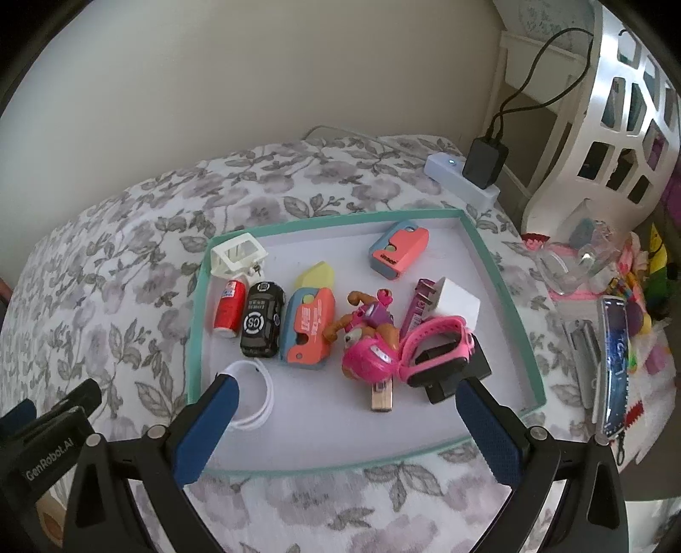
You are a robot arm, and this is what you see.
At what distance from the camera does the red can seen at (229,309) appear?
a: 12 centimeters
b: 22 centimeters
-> b: 22 centimeters
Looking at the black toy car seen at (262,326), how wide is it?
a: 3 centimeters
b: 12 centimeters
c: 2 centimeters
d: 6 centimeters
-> a: 3 centimeters
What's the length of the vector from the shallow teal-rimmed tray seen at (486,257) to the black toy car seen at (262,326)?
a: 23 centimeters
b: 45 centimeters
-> a: 23 centimeters
